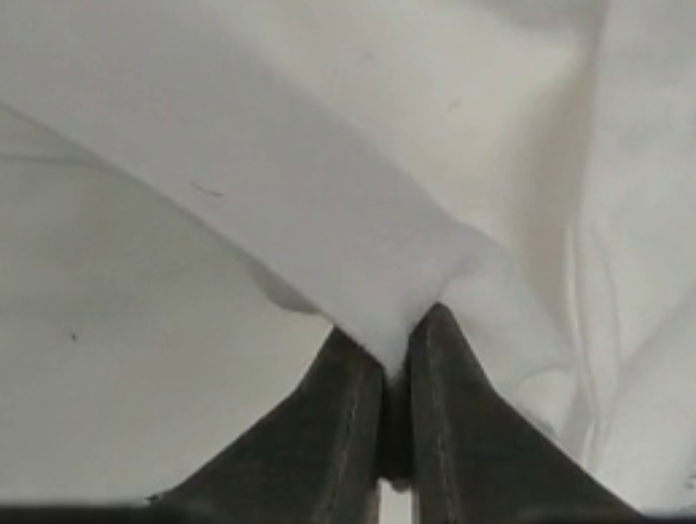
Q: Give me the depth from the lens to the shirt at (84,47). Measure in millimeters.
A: about 200 millimetres
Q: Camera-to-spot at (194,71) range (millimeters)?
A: about 204 millimetres
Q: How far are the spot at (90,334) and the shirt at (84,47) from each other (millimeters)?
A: about 66 millimetres
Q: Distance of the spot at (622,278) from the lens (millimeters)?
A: about 205 millimetres
